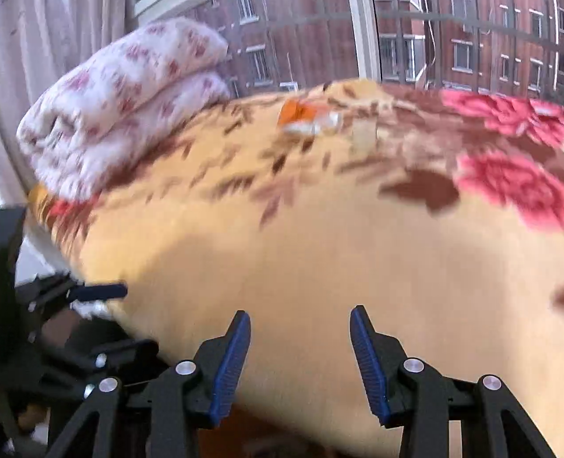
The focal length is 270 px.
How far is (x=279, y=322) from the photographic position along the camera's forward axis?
0.609 ft

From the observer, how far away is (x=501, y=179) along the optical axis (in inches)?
11.04

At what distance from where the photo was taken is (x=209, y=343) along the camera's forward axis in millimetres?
91

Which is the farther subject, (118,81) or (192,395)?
(118,81)

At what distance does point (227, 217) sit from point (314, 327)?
181 mm

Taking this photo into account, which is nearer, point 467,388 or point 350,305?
point 467,388

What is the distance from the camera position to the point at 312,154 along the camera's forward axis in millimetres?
406

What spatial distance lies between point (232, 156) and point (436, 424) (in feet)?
1.521

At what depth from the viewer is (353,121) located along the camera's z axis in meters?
0.480

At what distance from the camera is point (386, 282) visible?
19.6 cm

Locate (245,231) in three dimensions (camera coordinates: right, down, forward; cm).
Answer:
(-3.9, 0.2, 28.3)

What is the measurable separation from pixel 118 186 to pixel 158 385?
0.520m

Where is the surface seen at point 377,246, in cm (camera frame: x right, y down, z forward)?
(8.7, 1.6, 23.8)

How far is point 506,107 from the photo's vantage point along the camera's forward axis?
0.419 metres

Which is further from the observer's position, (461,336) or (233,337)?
(461,336)

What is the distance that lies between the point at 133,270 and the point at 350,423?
26.4 cm

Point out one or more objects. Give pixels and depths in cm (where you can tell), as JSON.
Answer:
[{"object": "window", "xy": [386, 32]}, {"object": "yellow floral blanket", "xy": [342, 252], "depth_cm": 23.4}]

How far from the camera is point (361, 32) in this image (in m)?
0.524
